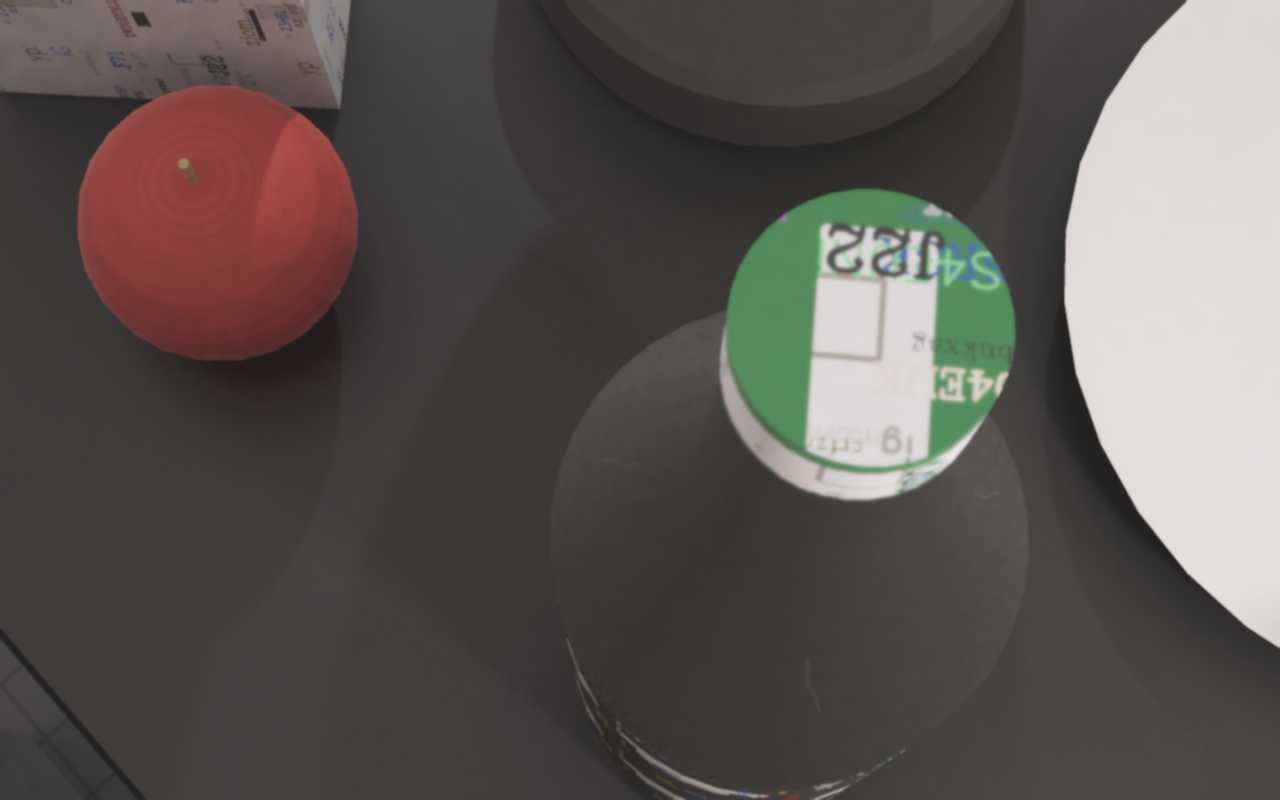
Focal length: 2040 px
spatial distance point 302,136 to the bottle at pixel 798,513 ... 0.276 meters
nearer the camera, the bottle at pixel 798,513 or point 302,136 ... the bottle at pixel 798,513
farther from camera (point 1249,331 vs point 678,533) ... point 1249,331
distance between point 263,657 and point 1249,331 ... 0.262 meters
point 213,76 depth estimate ... 0.523 meters
measured depth of point 227,680 ... 0.503 meters
point 1233,375 distance from viewpoint ... 0.518 meters
camera range to point 263,657 ... 0.504 meters
